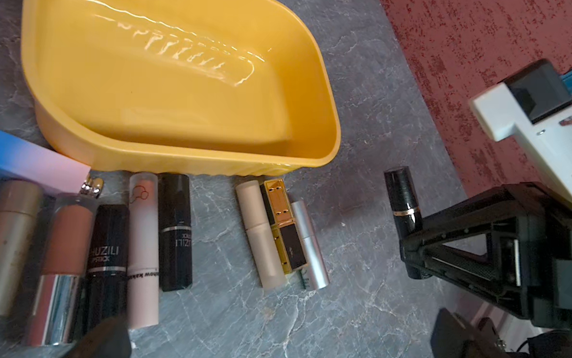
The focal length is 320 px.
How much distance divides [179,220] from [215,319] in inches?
2.97

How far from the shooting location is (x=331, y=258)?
34.8 cm

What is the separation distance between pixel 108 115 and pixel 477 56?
0.69 metres

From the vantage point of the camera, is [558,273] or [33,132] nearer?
[558,273]

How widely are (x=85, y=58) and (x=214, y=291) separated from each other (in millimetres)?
192

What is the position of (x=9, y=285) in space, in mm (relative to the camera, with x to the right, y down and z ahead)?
(-140, 49, 166)

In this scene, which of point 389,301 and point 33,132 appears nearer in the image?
point 33,132

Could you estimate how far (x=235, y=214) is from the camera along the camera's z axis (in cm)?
28.7

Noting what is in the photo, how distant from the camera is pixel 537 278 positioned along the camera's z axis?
201mm

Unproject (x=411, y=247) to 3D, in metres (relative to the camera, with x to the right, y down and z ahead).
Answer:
(0.092, 0.046, 0.244)

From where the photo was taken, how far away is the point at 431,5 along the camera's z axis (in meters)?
0.68

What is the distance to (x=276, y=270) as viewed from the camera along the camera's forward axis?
0.907ft

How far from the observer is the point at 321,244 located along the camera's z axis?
1.129 ft

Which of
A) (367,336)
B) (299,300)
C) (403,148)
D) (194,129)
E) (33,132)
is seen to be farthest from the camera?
(403,148)

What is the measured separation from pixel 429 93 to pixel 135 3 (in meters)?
0.64

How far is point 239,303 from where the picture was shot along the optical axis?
0.868 ft

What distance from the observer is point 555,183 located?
7.89 inches

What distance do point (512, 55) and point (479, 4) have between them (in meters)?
0.12

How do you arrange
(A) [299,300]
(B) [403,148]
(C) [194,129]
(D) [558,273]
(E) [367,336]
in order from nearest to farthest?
(D) [558,273] < (C) [194,129] < (A) [299,300] < (E) [367,336] < (B) [403,148]

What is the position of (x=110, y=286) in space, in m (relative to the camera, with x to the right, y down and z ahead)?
(-0.103, 0.058, 0.193)

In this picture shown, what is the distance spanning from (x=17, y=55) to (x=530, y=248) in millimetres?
348

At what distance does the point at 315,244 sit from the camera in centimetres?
30.7
